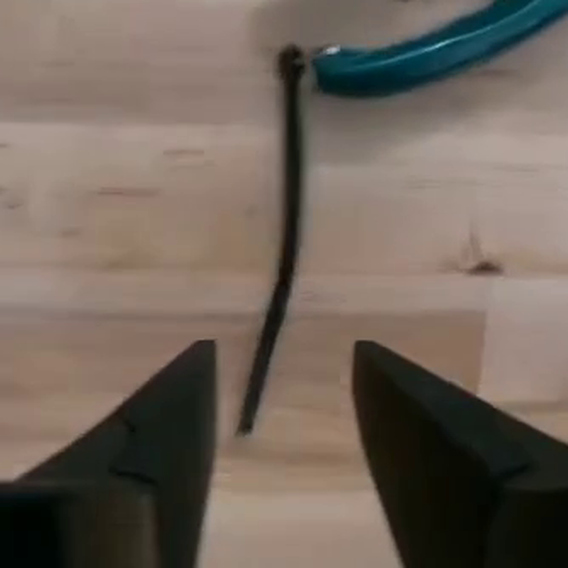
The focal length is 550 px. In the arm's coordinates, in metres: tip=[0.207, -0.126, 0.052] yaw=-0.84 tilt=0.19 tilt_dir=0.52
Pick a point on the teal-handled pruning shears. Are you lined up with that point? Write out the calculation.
Teal-handled pruning shears: at (453, 28)
Spot straight below the gripper: (264, 284)
Offset right in the image ≈ 0.057 m
Offset up in the image ≈ 0.080 m
Image right, in the arm's axes = (cos(yaw), sin(yaw)) = (cos(-0.84), sin(-0.84)) = (0.667, -0.745)
Image up, in the arm's axes = (-sin(yaw), cos(yaw)) = (0.745, 0.667)
Move = offset right × image right + offset up × image up = 0.057 × (0.667, -0.745) + 0.080 × (0.745, 0.667) = (0.098, 0.011) m
New position = tip + move = (0.207, -0.126) + (0.098, 0.011) = (0.305, -0.115) m
Length of the move = √(0.098² + 0.011²) = 0.099 m
Lined up (within 0.02 m)? 0.099 ≥ 0.02, so no
